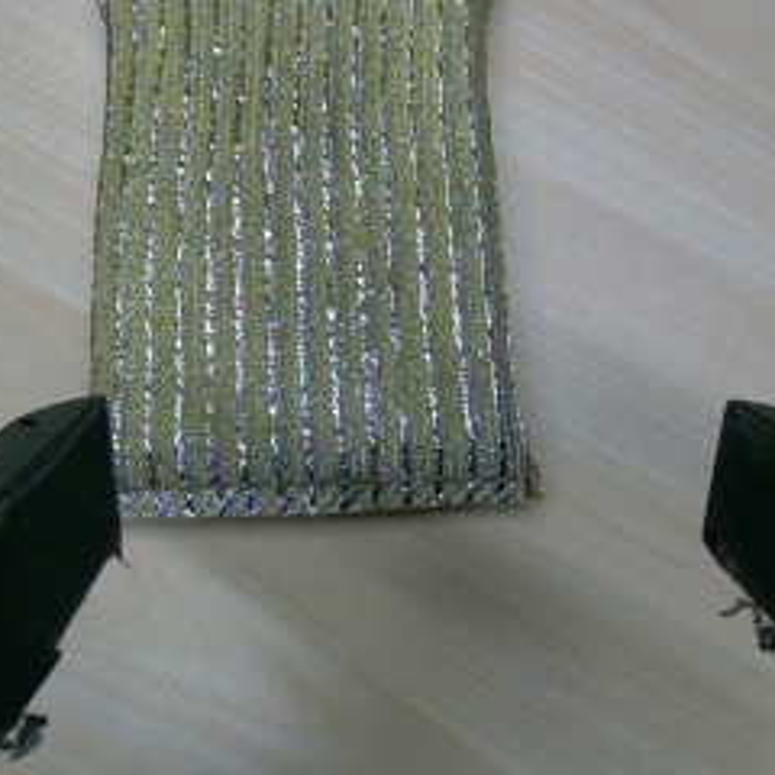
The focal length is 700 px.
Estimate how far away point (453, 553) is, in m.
0.146
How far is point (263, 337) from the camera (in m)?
0.156
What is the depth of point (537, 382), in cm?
15.3
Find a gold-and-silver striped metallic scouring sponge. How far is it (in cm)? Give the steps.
Location: (301, 330)
Endpoints: (98, 258), (502, 258)
Size in the image = 502 − 98 = 404 px
True size ≈ 9.2 cm
Depth = focal length × true size / size in the image = 700 × 9.2 / 404 = 15.9 cm
